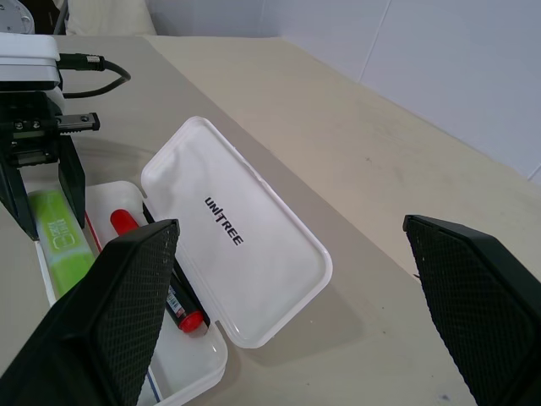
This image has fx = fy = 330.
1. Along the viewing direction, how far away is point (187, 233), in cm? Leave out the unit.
28.1
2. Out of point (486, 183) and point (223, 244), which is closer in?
point (223, 244)
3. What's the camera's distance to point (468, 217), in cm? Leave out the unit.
41.7
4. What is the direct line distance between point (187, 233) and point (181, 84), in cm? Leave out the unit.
35.7
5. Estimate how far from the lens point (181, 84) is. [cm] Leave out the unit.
55.0
